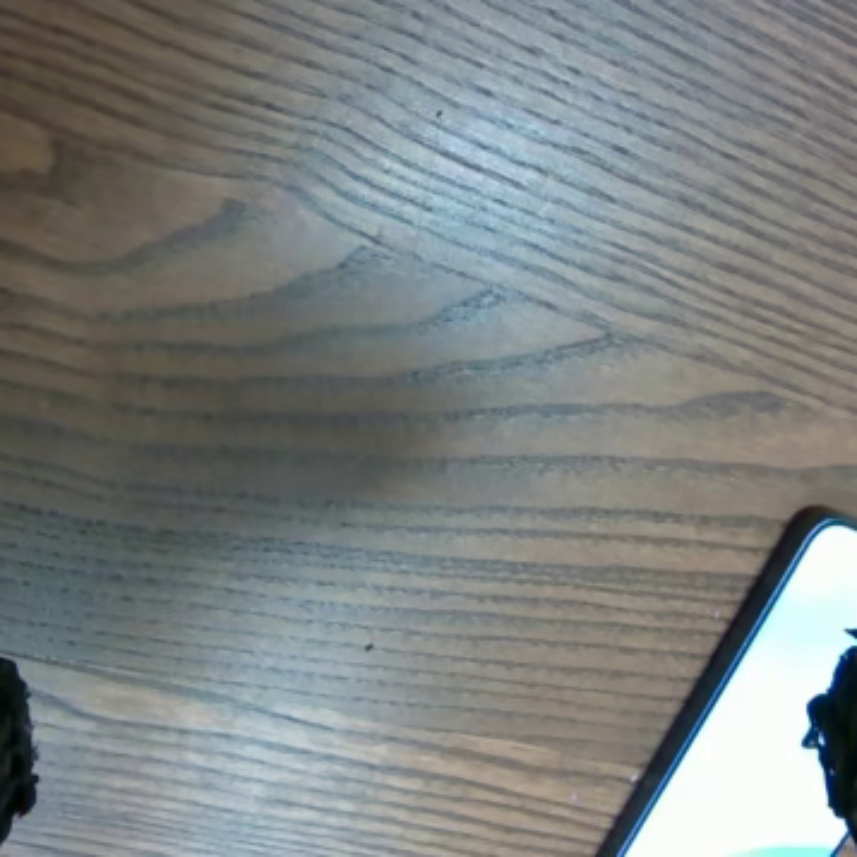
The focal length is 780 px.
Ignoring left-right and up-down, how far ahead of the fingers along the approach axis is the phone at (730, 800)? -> Roughly 0.094 m.
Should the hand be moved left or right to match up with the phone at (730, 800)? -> right
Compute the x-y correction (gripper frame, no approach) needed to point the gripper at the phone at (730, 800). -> Right by 0.101 m / down by 0.137 m.
